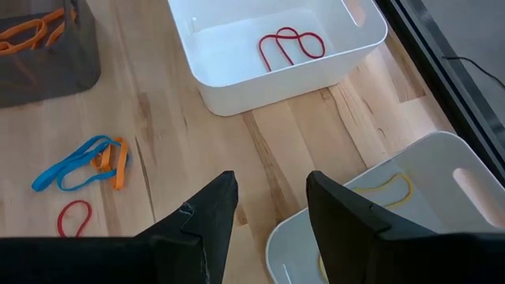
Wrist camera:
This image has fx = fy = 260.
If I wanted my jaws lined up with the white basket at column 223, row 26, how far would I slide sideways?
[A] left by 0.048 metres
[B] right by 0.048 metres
A
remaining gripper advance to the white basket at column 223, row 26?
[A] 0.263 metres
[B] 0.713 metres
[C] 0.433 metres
A
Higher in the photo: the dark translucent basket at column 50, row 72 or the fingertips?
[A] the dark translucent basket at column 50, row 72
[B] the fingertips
A
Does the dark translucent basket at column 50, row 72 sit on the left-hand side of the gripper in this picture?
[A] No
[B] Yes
B
